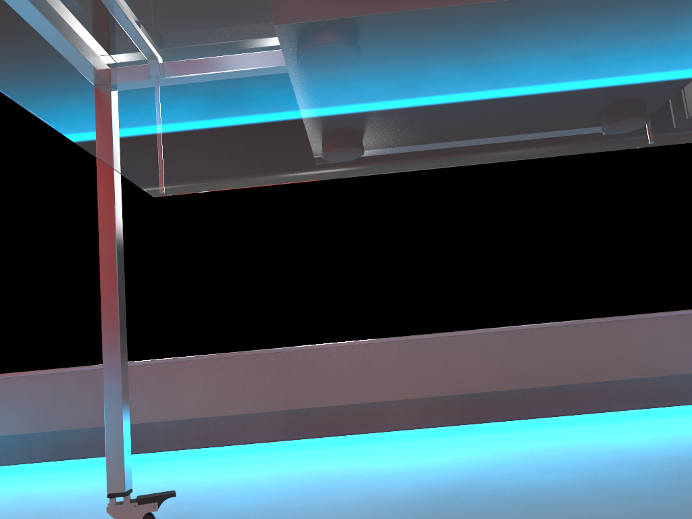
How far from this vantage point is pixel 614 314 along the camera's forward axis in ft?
7.43

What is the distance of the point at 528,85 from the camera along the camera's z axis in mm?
593

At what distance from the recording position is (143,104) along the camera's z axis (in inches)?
21.8

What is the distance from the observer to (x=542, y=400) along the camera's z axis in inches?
65.0

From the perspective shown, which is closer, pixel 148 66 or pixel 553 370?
pixel 148 66

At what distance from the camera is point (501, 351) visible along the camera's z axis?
1479mm

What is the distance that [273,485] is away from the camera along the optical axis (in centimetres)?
110

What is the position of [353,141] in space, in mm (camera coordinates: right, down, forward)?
(8, -139, 706)

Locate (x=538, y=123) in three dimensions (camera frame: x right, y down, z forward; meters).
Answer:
(0.23, -0.16, 0.70)

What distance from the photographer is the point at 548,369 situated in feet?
4.82

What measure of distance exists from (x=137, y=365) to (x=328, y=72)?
119 cm

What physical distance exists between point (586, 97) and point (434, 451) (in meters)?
0.88

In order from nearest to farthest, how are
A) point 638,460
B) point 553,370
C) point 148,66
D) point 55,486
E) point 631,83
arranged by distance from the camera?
1. point 148,66
2. point 631,83
3. point 638,460
4. point 55,486
5. point 553,370

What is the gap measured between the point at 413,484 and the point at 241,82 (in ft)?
2.45

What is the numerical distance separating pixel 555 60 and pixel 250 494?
86cm

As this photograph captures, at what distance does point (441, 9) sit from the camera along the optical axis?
0.44m

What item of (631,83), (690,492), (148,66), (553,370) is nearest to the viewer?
(148,66)

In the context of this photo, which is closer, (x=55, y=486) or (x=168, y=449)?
(x=55, y=486)

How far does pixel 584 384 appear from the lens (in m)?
1.65

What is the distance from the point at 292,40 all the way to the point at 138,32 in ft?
0.37

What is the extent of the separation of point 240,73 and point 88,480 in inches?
45.1

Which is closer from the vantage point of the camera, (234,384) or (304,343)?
(234,384)

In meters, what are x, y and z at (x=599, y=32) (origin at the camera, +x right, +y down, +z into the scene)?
(0.21, -0.19, 0.50)
